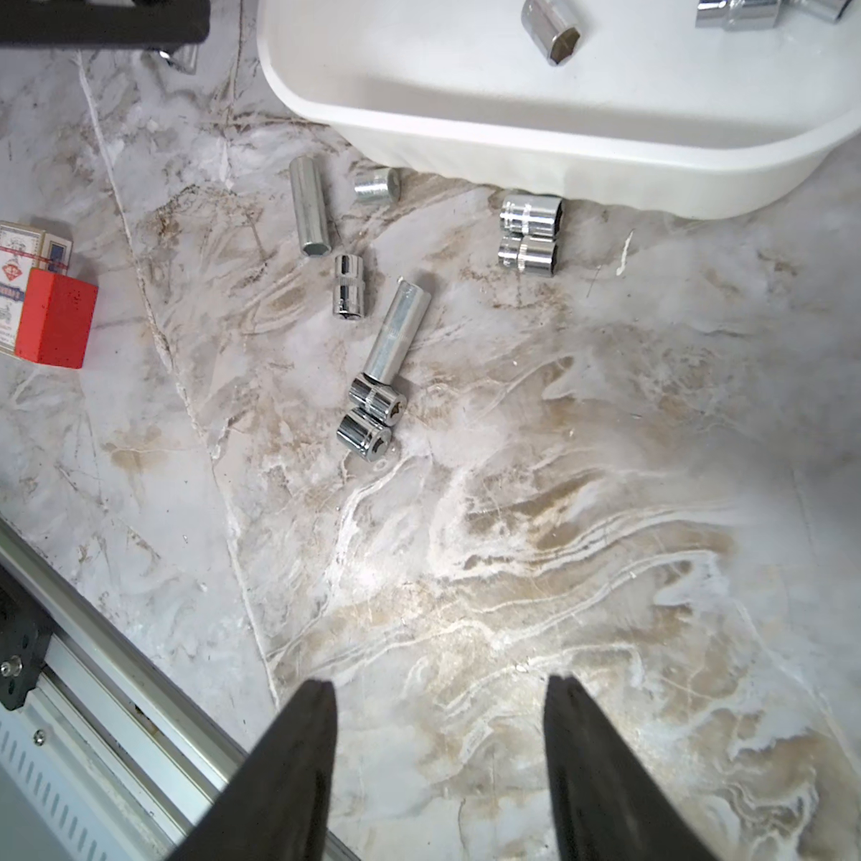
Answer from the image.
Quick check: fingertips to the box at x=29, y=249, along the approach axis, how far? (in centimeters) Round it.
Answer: 30 cm
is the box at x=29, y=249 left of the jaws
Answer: yes
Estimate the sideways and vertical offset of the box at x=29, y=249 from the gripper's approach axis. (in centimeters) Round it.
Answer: left 30 cm, up 4 cm
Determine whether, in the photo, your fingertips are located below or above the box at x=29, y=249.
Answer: below
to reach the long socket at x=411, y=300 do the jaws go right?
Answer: no
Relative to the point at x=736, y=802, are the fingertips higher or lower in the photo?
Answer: higher
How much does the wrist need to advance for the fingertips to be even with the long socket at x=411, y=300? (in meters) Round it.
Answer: 0.18 m
